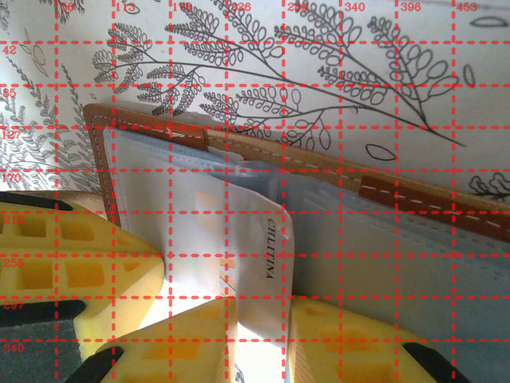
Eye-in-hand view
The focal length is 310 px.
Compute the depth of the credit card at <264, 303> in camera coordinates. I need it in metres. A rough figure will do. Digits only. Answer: 0.09
